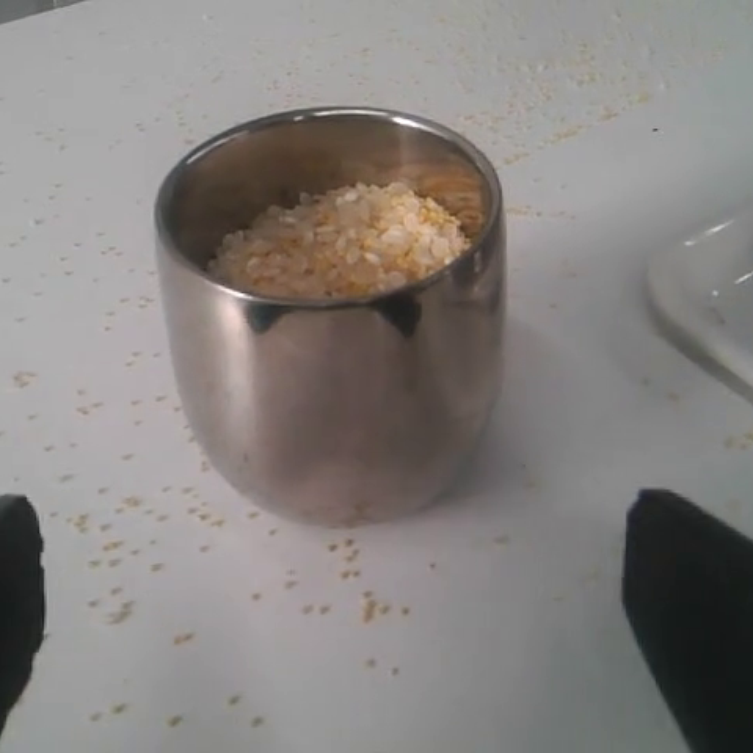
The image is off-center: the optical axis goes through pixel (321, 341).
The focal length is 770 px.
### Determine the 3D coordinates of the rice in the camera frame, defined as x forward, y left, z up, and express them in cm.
(17.5, -0.9, 2.3)

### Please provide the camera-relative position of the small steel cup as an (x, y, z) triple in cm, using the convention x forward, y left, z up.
(14.5, -0.3, -1.3)

